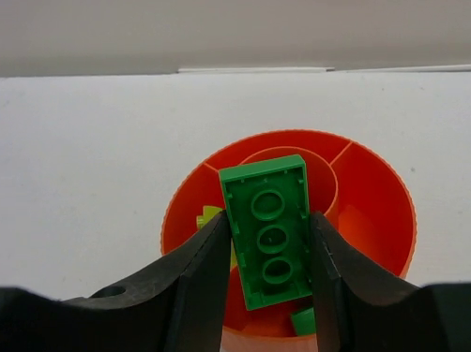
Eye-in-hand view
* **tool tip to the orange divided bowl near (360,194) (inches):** 5.6
